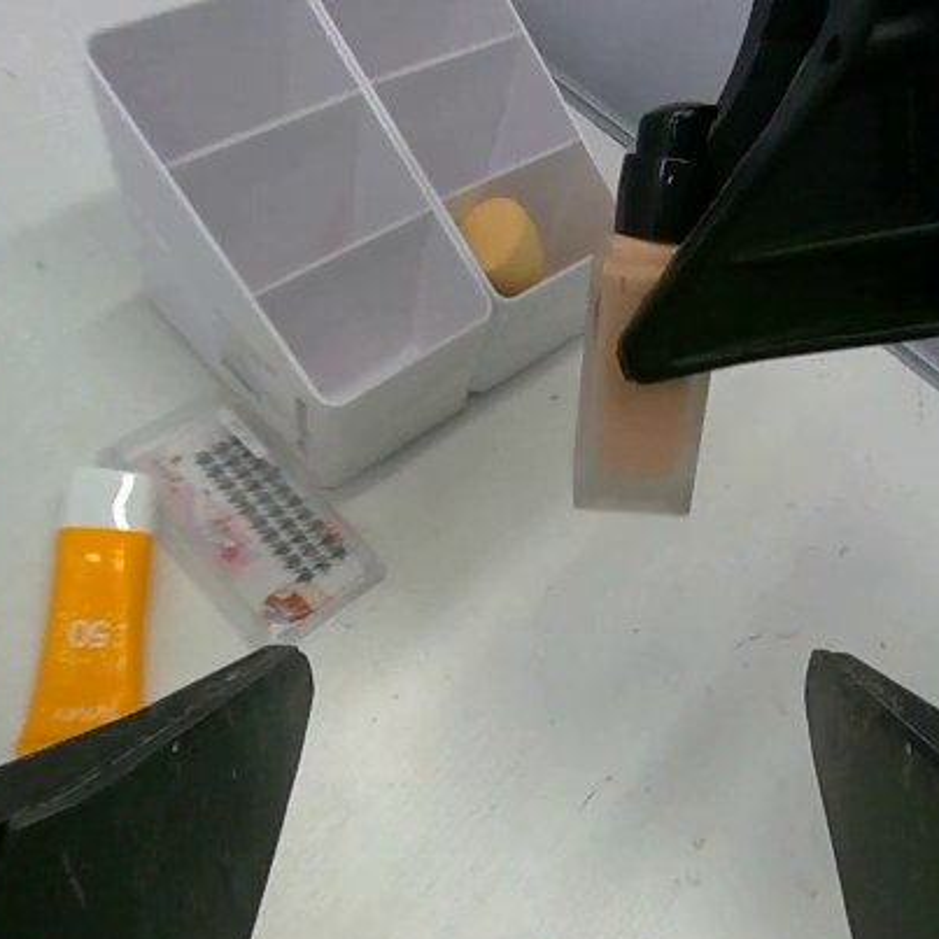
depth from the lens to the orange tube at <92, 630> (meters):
0.352
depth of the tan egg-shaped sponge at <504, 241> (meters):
0.408
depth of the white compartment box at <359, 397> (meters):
0.371
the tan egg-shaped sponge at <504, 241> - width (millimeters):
29
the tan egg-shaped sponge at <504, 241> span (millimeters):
42
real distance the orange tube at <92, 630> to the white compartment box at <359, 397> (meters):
0.138
